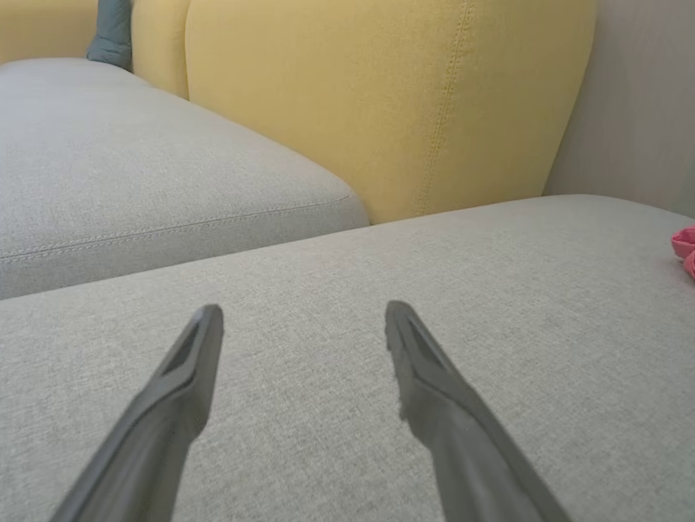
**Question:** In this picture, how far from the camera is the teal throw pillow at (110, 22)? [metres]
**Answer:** 1.842m

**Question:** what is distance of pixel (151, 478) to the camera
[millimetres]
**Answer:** 60mm

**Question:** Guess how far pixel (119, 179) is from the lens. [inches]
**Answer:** 18.5in

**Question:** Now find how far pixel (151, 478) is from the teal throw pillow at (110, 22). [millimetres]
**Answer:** 2386mm

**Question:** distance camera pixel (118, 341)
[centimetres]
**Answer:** 20.3cm

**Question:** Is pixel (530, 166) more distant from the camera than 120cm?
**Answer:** no

